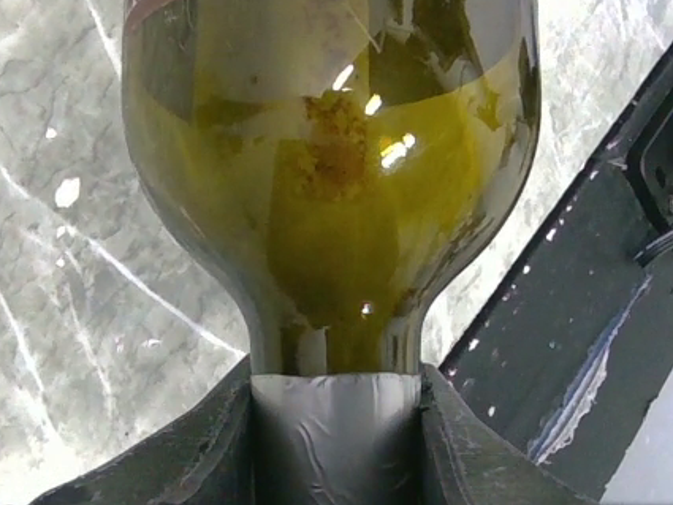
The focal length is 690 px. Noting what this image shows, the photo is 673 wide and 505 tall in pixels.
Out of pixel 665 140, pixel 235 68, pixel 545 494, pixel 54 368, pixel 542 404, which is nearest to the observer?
pixel 545 494

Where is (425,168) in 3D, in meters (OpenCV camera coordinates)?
(0.013, -0.012, 0.101)

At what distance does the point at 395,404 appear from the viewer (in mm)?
107

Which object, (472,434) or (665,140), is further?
(665,140)

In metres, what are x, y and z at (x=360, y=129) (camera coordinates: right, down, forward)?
(0.004, -0.017, 0.097)

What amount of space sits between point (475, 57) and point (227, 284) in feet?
0.17

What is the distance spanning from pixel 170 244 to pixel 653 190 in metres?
0.23

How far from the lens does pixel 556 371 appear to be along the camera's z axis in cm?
29.0

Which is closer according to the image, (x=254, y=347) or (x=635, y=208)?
(x=254, y=347)

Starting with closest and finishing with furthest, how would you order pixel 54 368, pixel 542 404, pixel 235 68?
pixel 235 68 → pixel 54 368 → pixel 542 404

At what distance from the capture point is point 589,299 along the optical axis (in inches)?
11.77

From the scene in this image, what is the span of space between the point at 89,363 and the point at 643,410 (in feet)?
0.85

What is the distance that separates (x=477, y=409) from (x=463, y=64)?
0.624 ft

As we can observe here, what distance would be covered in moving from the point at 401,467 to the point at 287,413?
0.78 inches

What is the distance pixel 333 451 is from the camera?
0.10 m

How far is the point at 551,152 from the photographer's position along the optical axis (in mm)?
285

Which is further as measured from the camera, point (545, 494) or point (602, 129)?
point (602, 129)

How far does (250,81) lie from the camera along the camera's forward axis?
96 millimetres

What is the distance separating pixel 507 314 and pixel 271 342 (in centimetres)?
18.2

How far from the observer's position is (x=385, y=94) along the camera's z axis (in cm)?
9.7

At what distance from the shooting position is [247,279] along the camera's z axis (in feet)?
0.36

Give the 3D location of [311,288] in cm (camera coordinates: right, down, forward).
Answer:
(-0.4, 0.6, 10.4)

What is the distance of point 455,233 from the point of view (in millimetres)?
110
